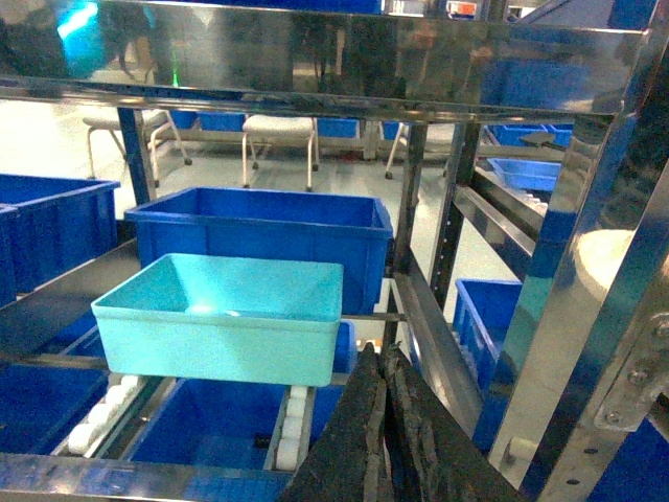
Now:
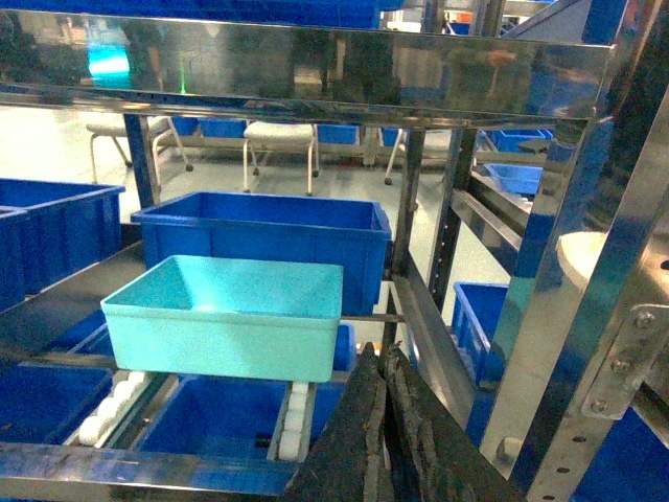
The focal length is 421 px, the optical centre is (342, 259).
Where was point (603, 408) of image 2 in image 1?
[617, 420]
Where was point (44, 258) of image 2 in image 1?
[36, 256]
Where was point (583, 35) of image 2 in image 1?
[609, 20]
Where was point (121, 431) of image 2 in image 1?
[114, 437]
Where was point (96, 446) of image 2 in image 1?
[86, 455]
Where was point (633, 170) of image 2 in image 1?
[664, 168]
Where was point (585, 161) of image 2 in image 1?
[609, 158]
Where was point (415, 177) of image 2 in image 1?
[417, 172]
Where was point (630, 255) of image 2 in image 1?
[653, 261]
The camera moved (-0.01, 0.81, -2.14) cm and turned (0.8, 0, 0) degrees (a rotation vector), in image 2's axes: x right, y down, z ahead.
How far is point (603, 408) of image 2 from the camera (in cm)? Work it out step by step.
In image 1: (617, 420)
Lens distortion: small
Without the rotation = (617, 420) rotated by (-0.8, 0, 0) degrees = (619, 427)
Parallax in y = 427 − 408 = 19 px
Pixels from centre = 427 − 259 = 168 px
Depth = (focal length × move down − pixels from centre × move ahead) ÷ parallax = (421 × 0.81 − 168 × (-2.14)) ÷ 19 = (341.01 − (-359.52)) ÷ 19 = 700.53 ÷ 19 = 36.9 cm
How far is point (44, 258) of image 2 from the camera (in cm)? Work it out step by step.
In image 1: (36, 256)
Lens distortion: small
Without the rotation = (36, 256) rotated by (-0.8, 0, 0) degrees = (36, 262)
Parallax in x = 36 − 44 = -8 px, too small to triangulate
Depth by eye ≈ 83.1 cm
